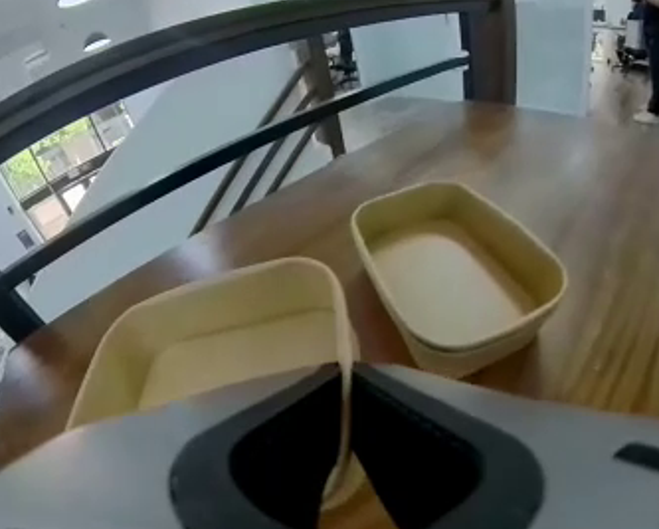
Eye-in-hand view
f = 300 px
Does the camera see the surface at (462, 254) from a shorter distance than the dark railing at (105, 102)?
Yep.
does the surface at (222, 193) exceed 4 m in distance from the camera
Nope.
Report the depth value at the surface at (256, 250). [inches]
14 in.
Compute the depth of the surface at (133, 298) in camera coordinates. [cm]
34 cm.
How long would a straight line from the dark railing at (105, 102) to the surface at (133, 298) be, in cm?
30 cm.
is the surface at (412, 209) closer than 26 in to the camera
Yep.
